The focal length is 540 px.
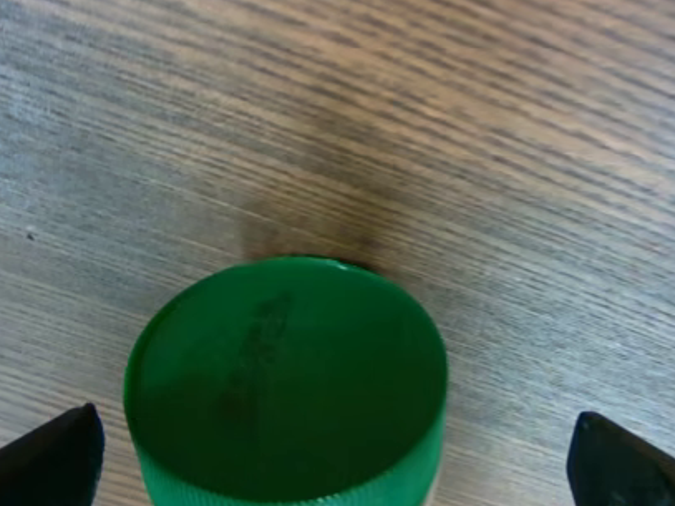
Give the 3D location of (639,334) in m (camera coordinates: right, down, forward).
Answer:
(0.078, 0.021, 0.140)

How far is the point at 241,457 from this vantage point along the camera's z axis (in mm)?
89

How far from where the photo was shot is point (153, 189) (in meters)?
0.132

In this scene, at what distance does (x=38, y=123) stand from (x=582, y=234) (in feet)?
0.427

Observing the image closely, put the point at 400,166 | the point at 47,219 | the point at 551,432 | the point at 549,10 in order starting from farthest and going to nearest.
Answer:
the point at 551,432
the point at 47,219
the point at 400,166
the point at 549,10

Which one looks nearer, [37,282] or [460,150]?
[460,150]

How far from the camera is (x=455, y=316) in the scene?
144 millimetres

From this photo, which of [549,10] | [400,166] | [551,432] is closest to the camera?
[549,10]

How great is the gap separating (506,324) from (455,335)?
1.4 centimetres

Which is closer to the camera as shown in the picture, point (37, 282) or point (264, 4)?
point (264, 4)

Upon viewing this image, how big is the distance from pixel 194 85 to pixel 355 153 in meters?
0.038

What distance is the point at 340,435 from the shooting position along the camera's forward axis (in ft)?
0.303

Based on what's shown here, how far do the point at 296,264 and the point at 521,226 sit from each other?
5.4cm

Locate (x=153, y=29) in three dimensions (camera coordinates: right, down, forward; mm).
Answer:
(-38, -46, 109)

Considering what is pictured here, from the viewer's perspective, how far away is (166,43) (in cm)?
11.0

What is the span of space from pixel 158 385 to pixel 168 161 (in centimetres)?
5.3

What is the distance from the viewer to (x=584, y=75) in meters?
0.104

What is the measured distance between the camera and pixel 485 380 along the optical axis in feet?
0.515

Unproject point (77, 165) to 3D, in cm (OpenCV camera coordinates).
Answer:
(-6.4, -2.2, 13.1)

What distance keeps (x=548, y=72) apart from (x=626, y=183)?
0.032 m

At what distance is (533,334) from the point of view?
14.4 cm

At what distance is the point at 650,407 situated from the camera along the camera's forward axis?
0.509 feet

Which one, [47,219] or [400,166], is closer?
[400,166]
